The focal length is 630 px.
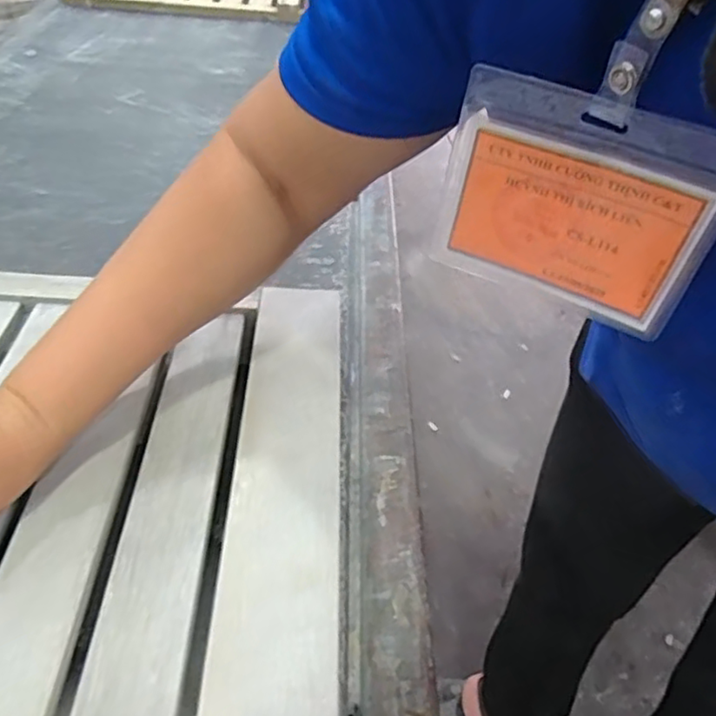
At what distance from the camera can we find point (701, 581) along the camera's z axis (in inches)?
49.16

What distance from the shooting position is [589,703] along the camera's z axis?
3.615 feet

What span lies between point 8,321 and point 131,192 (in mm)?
322

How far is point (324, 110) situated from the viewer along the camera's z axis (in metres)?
0.327

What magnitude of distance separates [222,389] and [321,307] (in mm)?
120

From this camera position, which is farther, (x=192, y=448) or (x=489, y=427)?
(x=489, y=427)

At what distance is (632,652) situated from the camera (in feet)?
3.864

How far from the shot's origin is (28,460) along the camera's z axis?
1.148ft

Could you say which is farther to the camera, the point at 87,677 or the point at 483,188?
the point at 87,677

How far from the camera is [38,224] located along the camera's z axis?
0.703 meters

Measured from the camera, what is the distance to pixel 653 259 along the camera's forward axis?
241mm

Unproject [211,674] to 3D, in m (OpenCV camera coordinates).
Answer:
(-0.073, 0.157, 0.309)

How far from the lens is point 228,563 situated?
35.0cm

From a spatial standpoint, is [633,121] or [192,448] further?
[192,448]

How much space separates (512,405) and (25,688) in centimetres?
141.5

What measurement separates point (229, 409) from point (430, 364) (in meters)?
1.298

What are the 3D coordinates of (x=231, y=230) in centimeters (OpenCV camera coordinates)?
(-7.9, -8.0, 38.9)

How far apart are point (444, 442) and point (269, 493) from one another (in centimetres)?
117.1

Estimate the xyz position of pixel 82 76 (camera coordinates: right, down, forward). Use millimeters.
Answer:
(-458, -469, 1027)

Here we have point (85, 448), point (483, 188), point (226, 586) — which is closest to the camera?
point (483, 188)

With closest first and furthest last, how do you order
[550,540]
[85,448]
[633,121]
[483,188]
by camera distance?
[633,121], [483,188], [85,448], [550,540]

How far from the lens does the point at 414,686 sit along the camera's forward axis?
38.5 cm

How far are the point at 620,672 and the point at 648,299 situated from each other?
112.9 centimetres
